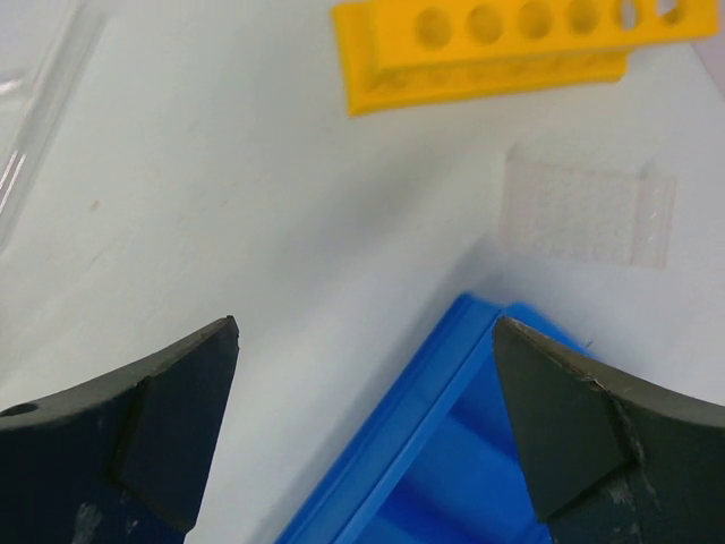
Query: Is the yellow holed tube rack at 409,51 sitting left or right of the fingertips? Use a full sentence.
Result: For alignment with the yellow holed tube rack at 409,51, the direction of travel is right.
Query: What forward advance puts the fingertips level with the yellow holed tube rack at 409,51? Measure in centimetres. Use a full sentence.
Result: The forward distance from the fingertips along the tool axis to the yellow holed tube rack at 409,51 is 16.8 centimetres.
